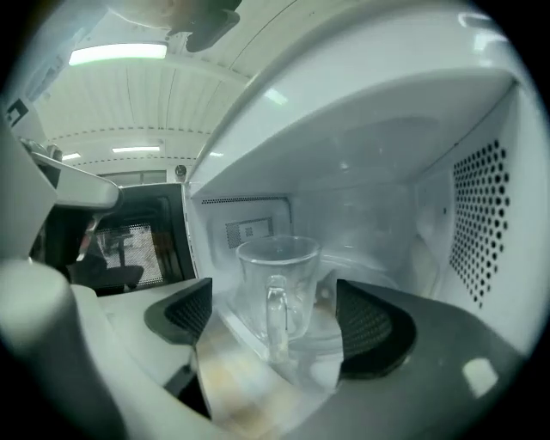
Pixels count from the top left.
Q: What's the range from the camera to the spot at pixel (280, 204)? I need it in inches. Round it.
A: 14 in
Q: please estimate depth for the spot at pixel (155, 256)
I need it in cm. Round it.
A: 17 cm
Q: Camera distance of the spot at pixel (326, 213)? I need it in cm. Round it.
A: 30 cm
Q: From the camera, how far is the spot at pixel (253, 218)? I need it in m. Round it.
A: 0.31 m
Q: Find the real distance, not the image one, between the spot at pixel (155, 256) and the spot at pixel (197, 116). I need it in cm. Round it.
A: 315 cm
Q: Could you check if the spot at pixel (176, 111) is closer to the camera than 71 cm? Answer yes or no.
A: No
